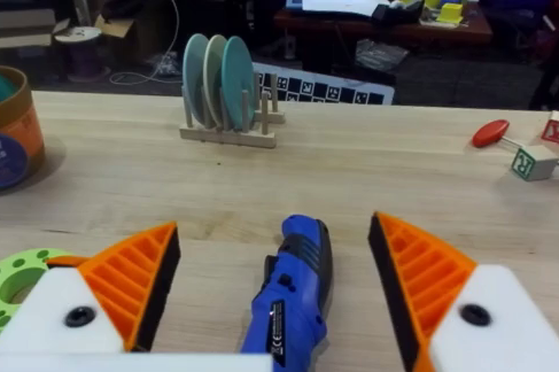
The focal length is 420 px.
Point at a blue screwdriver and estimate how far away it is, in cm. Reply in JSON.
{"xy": [289, 304], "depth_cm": 29.9}
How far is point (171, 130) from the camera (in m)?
0.578
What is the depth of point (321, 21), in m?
1.364
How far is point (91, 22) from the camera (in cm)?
326.0
